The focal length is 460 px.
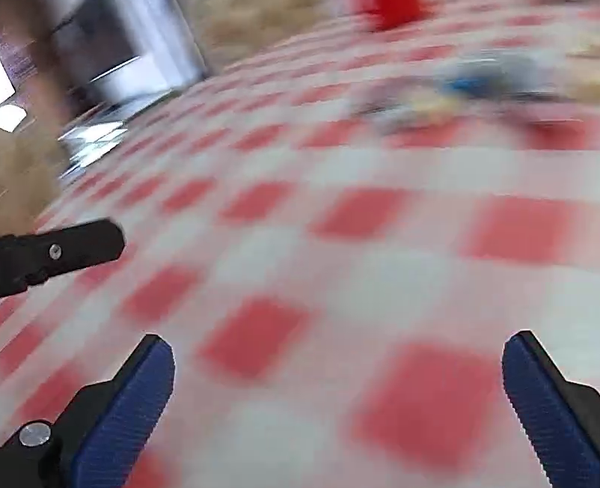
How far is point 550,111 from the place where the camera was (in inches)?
12.42

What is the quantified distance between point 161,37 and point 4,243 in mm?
3144

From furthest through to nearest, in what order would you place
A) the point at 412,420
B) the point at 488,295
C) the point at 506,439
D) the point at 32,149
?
the point at 32,149, the point at 488,295, the point at 412,420, the point at 506,439

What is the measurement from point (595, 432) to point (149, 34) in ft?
11.148

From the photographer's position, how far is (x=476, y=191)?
0.909ft

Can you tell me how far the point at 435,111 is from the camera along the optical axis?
0.368 m

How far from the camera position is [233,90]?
81.6 centimetres

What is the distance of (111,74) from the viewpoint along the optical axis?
3.817 m

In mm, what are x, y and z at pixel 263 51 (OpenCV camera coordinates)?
(-95, -469, 1057)

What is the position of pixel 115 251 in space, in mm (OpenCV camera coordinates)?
(-83, 4, 195)

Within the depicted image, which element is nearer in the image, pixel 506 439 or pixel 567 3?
pixel 506 439

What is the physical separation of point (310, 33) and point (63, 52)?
4667 mm

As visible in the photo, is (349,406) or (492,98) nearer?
(349,406)

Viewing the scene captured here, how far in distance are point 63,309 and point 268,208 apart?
20.9cm

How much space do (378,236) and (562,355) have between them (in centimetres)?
14.2

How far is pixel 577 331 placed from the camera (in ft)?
0.554

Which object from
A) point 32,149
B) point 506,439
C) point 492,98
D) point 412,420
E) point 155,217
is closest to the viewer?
point 506,439

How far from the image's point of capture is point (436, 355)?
19.4cm

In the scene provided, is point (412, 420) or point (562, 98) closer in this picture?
point (412, 420)

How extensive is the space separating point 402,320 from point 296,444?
0.079 metres

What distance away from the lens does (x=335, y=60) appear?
702mm

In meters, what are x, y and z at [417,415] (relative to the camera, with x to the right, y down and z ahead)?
(0.047, 0.070, 0.174)

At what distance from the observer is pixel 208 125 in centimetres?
67.3
